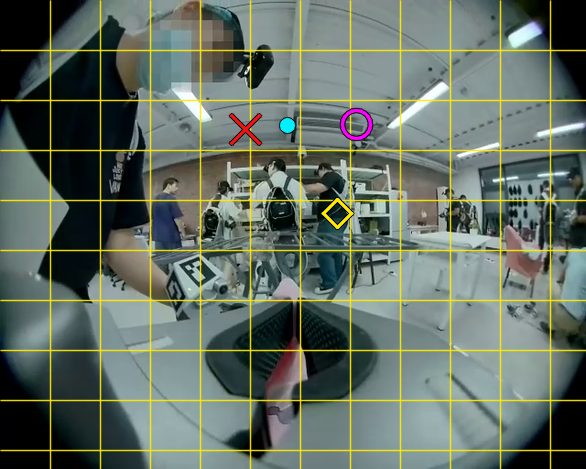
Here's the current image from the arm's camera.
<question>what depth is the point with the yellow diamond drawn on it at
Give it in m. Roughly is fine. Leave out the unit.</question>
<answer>1.6</answer>
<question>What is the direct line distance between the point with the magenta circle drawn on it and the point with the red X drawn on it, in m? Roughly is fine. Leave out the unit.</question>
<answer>2.2</answer>
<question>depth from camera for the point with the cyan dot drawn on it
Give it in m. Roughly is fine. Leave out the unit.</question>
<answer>2.2</answer>
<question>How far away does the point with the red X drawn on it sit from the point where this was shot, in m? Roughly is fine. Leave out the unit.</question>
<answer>2.4</answer>
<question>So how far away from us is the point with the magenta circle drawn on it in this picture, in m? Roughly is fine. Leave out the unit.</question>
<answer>2.0</answer>
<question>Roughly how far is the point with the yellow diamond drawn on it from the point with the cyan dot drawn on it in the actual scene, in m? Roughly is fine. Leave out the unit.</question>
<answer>1.9</answer>
